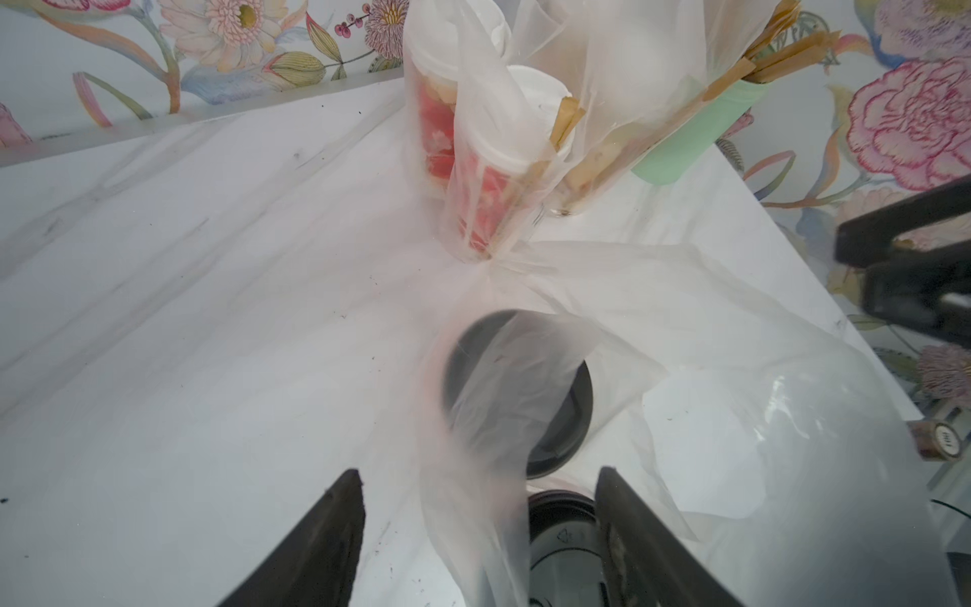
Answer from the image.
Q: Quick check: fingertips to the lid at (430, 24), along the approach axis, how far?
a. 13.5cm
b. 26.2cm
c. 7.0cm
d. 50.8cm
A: b. 26.2cm
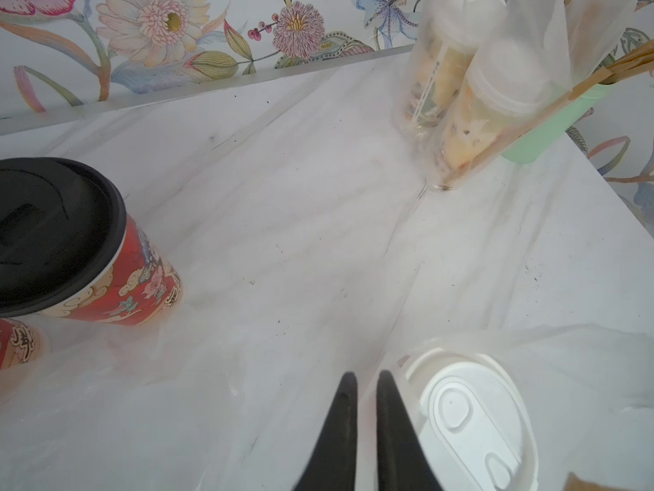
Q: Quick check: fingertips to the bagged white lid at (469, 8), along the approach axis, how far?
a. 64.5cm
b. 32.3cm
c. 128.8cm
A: b. 32.3cm
